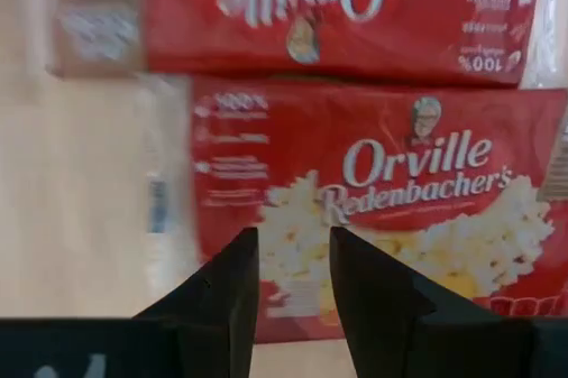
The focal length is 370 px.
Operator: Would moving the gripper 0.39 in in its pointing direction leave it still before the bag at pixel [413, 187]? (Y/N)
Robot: Y
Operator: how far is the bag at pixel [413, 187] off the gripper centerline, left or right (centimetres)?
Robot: 4.2 cm right, roughly.
